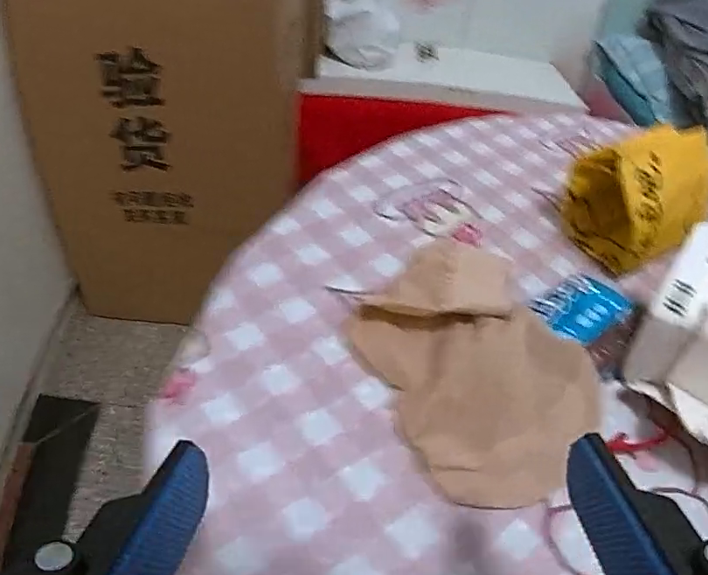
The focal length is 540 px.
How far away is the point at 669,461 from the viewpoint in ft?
0.558

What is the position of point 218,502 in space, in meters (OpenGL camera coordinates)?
(-0.043, -0.066, -0.153)

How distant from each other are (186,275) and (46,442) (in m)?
0.428

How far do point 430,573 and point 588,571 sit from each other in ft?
0.170

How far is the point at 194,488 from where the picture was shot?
105mm

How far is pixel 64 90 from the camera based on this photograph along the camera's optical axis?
28.49 inches

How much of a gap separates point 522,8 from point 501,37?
103 mm

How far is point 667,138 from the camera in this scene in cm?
23.2

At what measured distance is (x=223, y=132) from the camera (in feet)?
2.602

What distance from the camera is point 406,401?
0.602ft

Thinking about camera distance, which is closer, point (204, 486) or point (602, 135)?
point (204, 486)

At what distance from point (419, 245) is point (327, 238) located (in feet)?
0.139

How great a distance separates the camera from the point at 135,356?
102.9 cm

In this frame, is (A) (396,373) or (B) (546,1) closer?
(A) (396,373)

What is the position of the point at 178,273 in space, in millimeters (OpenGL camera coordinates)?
(-336, 27, -995)

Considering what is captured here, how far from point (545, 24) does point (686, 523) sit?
1.495 meters

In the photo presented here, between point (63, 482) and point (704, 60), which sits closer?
point (63, 482)

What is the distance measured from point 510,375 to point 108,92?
2.551 ft

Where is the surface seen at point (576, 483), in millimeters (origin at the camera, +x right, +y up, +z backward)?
(47, -42, -102)

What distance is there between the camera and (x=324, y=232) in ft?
0.818

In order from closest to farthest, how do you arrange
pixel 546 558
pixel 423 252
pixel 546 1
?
pixel 546 558 → pixel 423 252 → pixel 546 1

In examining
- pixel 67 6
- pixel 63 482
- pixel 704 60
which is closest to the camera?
pixel 67 6

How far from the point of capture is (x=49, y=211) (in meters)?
0.918
